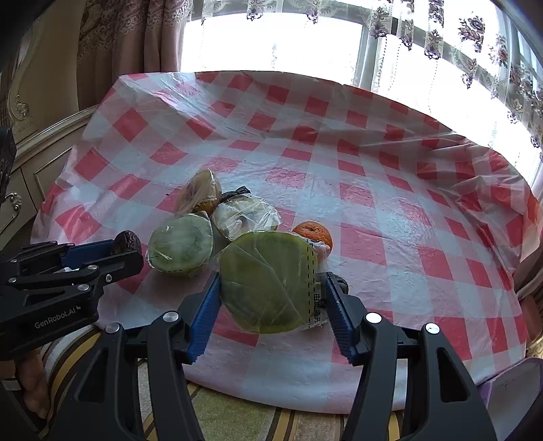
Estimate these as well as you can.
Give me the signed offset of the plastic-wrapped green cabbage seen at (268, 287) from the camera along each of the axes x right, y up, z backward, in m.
(-0.002, -0.034, -0.109)
